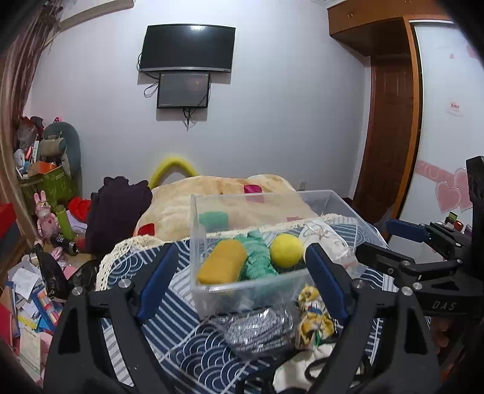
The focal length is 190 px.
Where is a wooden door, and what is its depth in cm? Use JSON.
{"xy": [390, 136], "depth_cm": 150.9}
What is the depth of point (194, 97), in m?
1.249
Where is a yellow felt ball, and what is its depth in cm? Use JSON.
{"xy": [286, 249], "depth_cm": 24.2}
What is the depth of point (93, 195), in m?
0.719
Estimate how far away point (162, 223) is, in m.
0.560
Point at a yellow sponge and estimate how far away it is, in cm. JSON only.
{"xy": [222, 265], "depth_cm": 18.2}
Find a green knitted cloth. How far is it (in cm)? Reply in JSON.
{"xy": [257, 260], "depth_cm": 22.9}
